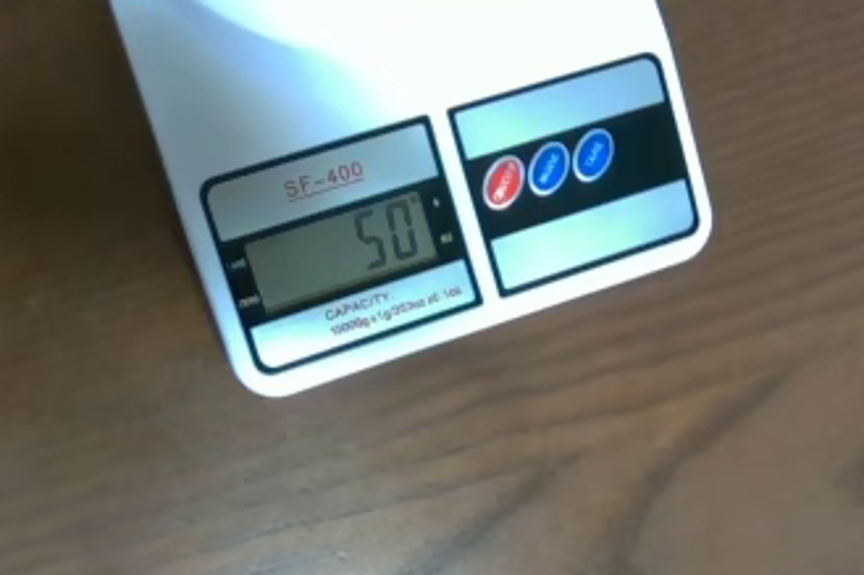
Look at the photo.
The real-world width of the display @ <366, 245> is close to 2.0 cm.
In the real world, the longest dimension of the display @ <366, 245> is about 5.0 cm.
